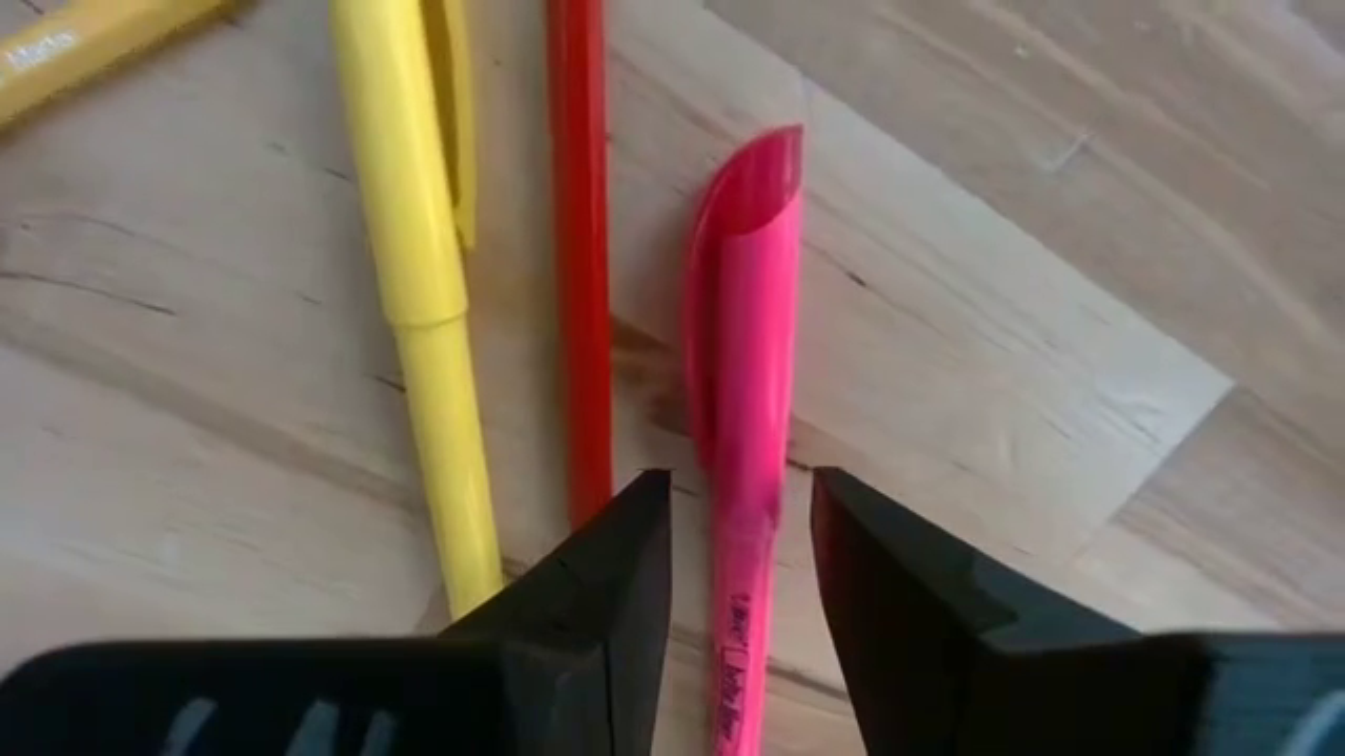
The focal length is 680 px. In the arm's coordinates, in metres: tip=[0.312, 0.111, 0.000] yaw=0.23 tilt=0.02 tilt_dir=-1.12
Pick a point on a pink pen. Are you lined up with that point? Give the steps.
Pink pen: at (745, 238)
Spot straight below the gripper: (749, 494)
Offset right in the picture ~ -0.003 m
Offset up in the picture ~ 0.041 m
Picture right, in the arm's axes = (cos(yaw), sin(yaw)) = (cos(0.23), sin(0.23)) = (0.974, 0.228)
Picture up, in the arm's axes = (-sin(yaw), cos(yaw)) = (-0.228, 0.974)
Move = offset right * picture right + offset up * picture up = -0.003 * (0.974, 0.228) + 0.041 * (-0.228, 0.974) = (-0.012, 0.039) m
Goal = tip + move = (0.312, 0.111) + (-0.012, 0.039) = (0.300, 0.150) m
Distance to move = sqrt((-0.012)**2 + 0.039**2) = 0.041 m
Lined up (within 0.02 m)? 0.041 >= 0.02, so no
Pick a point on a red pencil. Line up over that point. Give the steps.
Red pencil: at (576, 45)
Spot straight below the gripper: (749, 494)
Offset right in the picture ~ -0.025 m
Offset up in the picture ~ 0.065 m
Picture right, in the arm's axes = (cos(yaw), sin(yaw)) = (cos(0.23), sin(0.23)) = (0.974, 0.228)
Picture up, in the arm's axes = (-sin(yaw), cos(yaw)) = (-0.228, 0.974)
Move = offset right * picture right + offset up * picture up = -0.025 * (0.974, 0.228) + 0.065 * (-0.228, 0.974) = (-0.039, 0.058) m
Goal = tip + move = (0.312, 0.111) + (-0.039, 0.058) = (0.273, 0.169) m
Distance to move = sqrt((-0.039)**2 + 0.058**2) = 0.070 m
Lined up before moving (within 0.02 m)? 0.070 >= 0.02, so no
